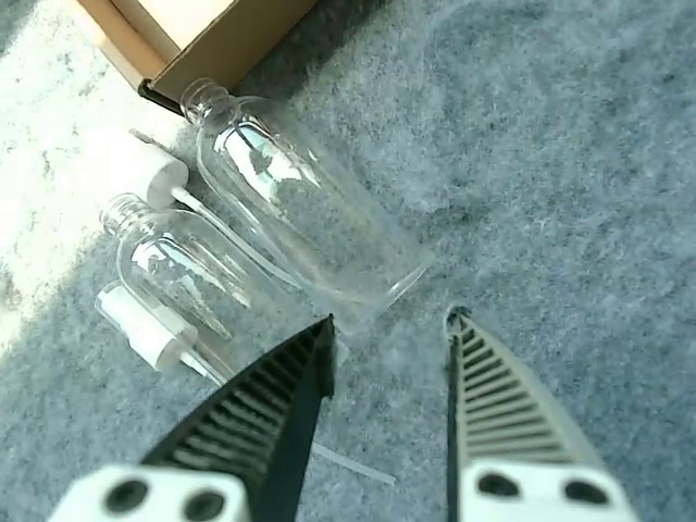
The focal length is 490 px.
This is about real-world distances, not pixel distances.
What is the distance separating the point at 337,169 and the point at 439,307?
6.9 centimetres

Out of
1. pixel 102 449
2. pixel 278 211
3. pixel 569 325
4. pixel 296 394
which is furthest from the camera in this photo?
pixel 102 449

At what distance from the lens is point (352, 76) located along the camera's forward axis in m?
0.198

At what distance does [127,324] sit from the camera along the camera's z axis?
8.08 inches

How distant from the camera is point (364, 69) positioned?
196mm

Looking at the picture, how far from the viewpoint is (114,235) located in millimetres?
219

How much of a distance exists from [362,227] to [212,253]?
0.222 ft

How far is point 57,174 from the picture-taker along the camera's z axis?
0.232 meters

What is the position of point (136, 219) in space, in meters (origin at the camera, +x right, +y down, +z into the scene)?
(-0.086, -0.017, 0.201)

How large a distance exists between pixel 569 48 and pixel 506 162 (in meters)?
0.046

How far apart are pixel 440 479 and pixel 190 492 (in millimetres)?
143

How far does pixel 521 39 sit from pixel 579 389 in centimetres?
13.2

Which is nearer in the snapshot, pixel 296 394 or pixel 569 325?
pixel 296 394

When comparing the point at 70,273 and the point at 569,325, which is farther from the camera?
the point at 70,273

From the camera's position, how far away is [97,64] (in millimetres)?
225

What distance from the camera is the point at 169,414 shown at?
0.220 m

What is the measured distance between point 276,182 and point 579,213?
0.119 metres

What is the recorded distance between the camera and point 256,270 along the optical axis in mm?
209

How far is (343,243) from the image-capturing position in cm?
20.0

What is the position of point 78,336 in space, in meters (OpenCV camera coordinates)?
(-0.126, 0.035, 0.230)

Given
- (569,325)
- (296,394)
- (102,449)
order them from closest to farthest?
1. (296,394)
2. (569,325)
3. (102,449)

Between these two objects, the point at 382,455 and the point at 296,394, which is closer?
the point at 296,394

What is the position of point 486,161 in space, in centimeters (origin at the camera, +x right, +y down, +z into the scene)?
(5.3, -3.8, 18.8)
